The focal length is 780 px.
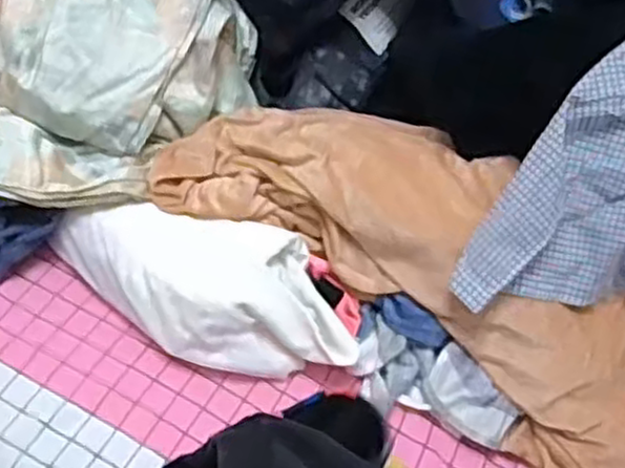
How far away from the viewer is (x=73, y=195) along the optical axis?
0.793 metres

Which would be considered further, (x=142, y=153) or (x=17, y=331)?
(x=142, y=153)

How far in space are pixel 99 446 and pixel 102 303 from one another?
0.538ft

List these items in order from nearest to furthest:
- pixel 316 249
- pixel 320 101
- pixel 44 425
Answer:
pixel 44 425
pixel 316 249
pixel 320 101

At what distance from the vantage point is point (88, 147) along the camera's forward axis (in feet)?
2.839

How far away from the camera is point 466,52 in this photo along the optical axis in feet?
2.573

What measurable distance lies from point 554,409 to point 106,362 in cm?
44.4

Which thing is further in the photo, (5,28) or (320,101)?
(320,101)

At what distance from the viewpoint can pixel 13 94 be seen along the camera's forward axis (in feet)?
2.679

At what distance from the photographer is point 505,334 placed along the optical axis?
0.771 m

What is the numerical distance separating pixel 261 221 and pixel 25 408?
0.298 metres

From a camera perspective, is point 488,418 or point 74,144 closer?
point 488,418

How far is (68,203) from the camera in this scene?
0.792 meters

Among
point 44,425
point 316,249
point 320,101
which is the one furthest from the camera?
point 320,101

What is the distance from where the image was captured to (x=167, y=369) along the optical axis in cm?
78.8

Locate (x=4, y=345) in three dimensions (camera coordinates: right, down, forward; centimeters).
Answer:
(-31.9, 11.6, 77.5)

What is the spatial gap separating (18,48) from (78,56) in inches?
3.00

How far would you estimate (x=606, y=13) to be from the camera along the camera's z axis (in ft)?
2.489

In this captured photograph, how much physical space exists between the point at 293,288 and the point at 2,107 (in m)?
0.381

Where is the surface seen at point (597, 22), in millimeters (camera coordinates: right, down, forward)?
(260, -196, 755)

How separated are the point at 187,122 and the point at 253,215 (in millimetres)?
149

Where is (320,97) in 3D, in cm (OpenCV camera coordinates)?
(0.8, -16.3, 93.4)

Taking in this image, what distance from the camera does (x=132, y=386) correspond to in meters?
0.769
